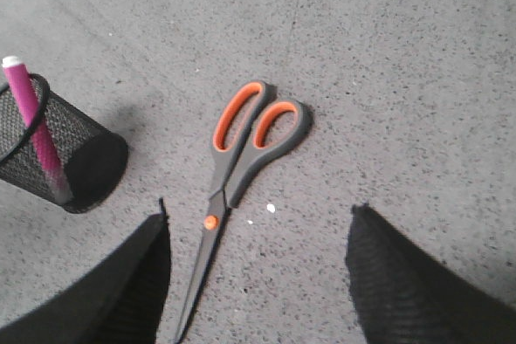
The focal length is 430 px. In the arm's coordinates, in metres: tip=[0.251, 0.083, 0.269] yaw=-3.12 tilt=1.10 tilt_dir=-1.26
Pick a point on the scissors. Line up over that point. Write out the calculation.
Scissors: at (239, 158)
Where the gripper would land: (407, 341)
Gap right in the picture ~ -0.091 m
Gap up in the picture ~ 0.133 m
Picture right, in the arm's axes = (cos(yaw), sin(yaw)) = (cos(-3.12), sin(-3.12)) = (-1.000, -0.022)
Picture up, in the arm's axes = (-sin(yaw), cos(yaw)) = (0.022, -1.000)
Move = gap right * picture right + gap up * picture up = -0.091 * (-1.000, -0.022) + 0.133 * (0.022, -1.000) = (0.094, -0.131) m
Goal = tip + move = (0.251, 0.083) + (0.094, -0.131) = (0.345, -0.048) m
Distance to move = sqrt(0.094**2 + (-0.131)**2) = 0.161 m
Already lined up (within 0.02 m)? 0.161 >= 0.02, so no
